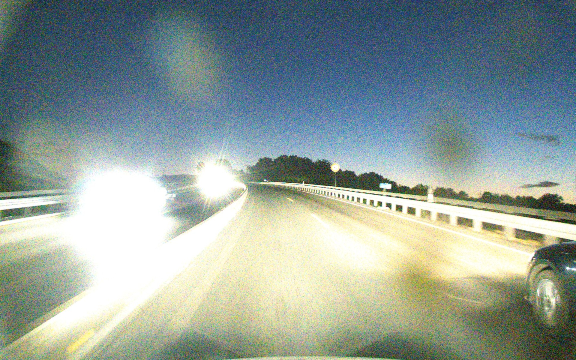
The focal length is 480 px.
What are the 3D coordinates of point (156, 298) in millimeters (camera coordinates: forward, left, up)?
(6029, 1697, -1439)

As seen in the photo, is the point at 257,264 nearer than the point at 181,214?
Yes

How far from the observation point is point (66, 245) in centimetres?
1083

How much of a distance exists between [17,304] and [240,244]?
232 inches

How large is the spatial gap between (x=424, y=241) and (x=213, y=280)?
21.9 ft

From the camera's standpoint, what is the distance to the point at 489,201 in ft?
47.7

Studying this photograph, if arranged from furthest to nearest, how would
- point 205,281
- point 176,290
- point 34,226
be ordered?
point 34,226 → point 205,281 → point 176,290

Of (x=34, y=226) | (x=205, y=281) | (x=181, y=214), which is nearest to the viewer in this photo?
(x=205, y=281)

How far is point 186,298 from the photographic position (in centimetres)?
617

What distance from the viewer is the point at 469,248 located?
35.6ft

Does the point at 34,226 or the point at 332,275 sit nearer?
the point at 332,275

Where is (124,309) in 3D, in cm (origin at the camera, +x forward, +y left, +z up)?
(508, 176, -132)

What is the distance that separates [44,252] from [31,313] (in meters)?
4.81

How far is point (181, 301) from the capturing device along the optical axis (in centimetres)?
607

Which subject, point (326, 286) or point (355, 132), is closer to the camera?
point (326, 286)

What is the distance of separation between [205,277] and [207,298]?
4.02 ft

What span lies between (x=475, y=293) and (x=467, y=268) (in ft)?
6.31

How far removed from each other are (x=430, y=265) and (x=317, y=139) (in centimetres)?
3686

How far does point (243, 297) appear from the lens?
6.18 meters

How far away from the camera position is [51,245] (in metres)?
10.7

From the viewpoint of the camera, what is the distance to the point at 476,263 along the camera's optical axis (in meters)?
9.10

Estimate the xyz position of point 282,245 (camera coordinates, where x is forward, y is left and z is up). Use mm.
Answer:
(11052, 242, -1494)

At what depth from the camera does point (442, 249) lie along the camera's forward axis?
10.9m
